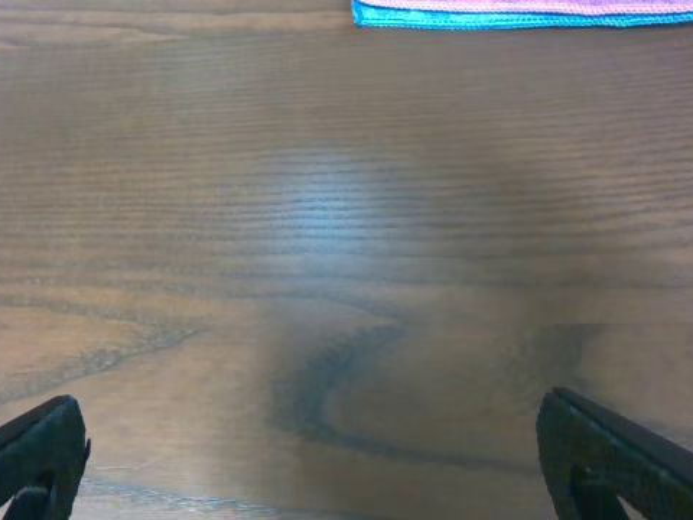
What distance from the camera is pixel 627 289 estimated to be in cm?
20.0

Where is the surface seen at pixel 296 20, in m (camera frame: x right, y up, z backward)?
(-0.030, 0.141, -0.273)

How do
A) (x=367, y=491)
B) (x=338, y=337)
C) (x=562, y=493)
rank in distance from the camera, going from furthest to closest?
(x=338, y=337) > (x=367, y=491) > (x=562, y=493)

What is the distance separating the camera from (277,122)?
23.8 cm

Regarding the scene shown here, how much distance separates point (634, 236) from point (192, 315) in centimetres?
19.0

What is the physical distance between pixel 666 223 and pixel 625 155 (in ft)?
0.122

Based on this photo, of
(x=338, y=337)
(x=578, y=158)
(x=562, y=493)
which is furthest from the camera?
(x=578, y=158)

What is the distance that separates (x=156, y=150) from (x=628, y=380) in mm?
229

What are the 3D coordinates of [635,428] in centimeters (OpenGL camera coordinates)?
(4.5, -2.6, -7.8)

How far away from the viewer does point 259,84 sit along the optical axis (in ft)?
0.820

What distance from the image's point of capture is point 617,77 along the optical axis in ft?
0.825

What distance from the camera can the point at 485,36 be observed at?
10.49 inches

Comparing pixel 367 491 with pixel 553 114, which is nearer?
pixel 367 491

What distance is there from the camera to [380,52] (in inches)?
10.28

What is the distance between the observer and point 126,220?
0.211 m

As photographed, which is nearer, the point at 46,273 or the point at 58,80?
the point at 46,273

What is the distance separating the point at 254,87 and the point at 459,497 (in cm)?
21.4

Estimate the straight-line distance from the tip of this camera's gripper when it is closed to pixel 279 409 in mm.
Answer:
85

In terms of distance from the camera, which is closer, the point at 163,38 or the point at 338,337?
the point at 338,337

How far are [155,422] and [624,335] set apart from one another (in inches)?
7.22

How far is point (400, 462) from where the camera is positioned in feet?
0.553

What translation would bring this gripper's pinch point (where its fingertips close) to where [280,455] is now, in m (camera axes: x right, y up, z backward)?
(-0.014, -0.036, -0.073)

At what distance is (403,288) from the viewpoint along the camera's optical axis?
198mm

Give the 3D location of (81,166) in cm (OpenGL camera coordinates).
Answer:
(-13.4, 4.7, -22.4)

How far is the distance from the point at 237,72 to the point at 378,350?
17.1 cm

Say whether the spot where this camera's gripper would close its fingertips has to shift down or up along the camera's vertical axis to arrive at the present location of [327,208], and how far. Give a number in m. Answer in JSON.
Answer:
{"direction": "up", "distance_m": 0.058}

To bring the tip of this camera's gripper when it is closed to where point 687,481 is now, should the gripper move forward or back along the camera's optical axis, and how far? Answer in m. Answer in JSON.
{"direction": "back", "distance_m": 0.031}
